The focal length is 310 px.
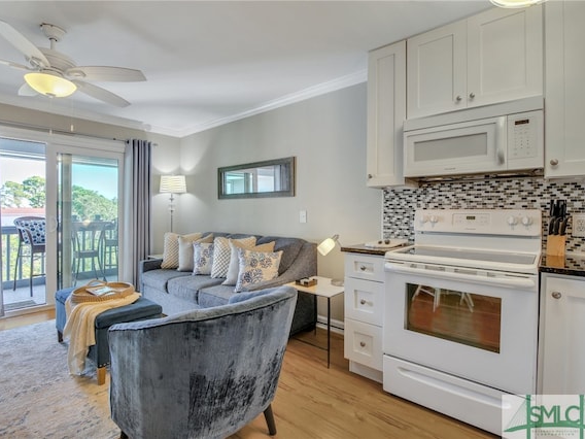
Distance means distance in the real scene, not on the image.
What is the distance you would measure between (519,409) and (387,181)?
1.49 metres

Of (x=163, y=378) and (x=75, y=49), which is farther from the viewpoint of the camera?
(x=75, y=49)

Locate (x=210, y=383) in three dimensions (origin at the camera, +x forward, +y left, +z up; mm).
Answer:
(1281, 339, -676)

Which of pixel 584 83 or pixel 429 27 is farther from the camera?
pixel 429 27

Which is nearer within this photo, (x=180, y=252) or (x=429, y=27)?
(x=429, y=27)

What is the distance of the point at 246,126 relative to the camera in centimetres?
390

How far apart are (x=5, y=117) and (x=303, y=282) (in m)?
3.71

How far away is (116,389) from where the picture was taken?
1.37 metres

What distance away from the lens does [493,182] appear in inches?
86.4

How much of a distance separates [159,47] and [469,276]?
2609 mm

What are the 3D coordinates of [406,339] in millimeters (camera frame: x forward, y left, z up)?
(1963, -693, -735)

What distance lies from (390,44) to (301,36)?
66 cm

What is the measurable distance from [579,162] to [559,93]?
39 centimetres

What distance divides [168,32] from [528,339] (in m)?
2.82

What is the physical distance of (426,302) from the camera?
1905 mm

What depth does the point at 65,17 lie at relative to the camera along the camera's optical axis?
1947 millimetres

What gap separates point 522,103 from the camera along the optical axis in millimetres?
1838

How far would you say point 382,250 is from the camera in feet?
7.10

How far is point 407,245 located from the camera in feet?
8.11

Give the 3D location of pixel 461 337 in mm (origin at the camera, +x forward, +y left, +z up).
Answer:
(1801, -940, -657)

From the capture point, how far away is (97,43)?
7.46ft

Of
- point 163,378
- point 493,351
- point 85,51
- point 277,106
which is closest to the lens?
point 163,378

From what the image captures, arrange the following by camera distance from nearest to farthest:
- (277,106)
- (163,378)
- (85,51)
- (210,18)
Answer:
(163,378), (210,18), (85,51), (277,106)
